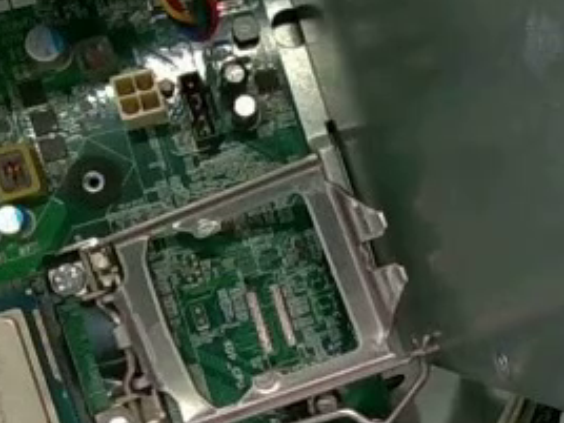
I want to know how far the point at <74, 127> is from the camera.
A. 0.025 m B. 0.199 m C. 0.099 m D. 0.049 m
B
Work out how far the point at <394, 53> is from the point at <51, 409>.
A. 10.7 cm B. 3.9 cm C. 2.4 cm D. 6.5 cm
A
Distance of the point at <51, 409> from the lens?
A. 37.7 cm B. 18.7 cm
B
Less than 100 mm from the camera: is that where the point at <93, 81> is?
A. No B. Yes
A
